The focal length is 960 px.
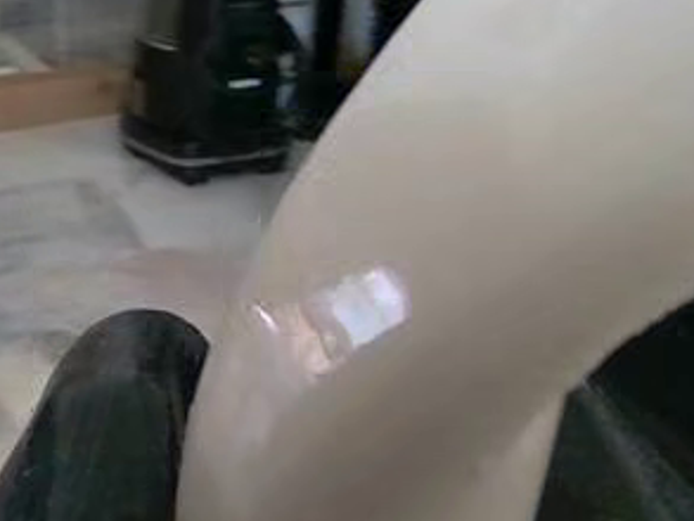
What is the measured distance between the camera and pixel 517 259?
7.6 cm

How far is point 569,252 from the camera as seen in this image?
7.6 centimetres

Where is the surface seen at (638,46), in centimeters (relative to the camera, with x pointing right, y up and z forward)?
(2.0, 1.5, 7.3)

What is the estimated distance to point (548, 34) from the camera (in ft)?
0.252

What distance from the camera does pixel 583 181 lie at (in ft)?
0.243

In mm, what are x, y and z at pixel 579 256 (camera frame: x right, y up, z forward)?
(17, 0, 76)

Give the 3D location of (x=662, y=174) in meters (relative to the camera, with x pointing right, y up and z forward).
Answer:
(0.022, 0.006, 0.073)

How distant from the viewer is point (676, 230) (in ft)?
0.251

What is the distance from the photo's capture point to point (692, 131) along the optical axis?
72 millimetres

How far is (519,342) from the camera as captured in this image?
0.078m

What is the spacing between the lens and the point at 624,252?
3.01 inches

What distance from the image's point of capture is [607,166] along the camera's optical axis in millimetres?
73
